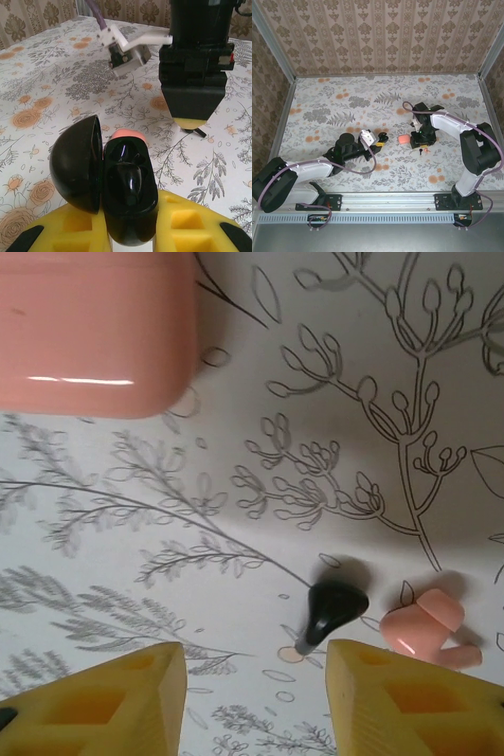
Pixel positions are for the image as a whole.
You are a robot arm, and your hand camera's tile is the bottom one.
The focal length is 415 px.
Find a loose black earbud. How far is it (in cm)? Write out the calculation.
Location: (333, 608)
Opposite edges: (308, 592), (336, 630)
Span in pixels = sqrt((336 - 308)^2 + (630 - 592)^2) = 47 px
Physical span: about 1.3 cm
Depth = focal length * physical span / span in pixels = 415 * 1.3 / 47 = 11.5 cm
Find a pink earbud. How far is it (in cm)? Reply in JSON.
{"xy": [425, 631], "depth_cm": 11.3}
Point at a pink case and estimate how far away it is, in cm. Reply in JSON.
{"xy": [57, 328], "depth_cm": 7.6}
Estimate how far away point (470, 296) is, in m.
0.08
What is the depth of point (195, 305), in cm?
8.3
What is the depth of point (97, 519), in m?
0.12
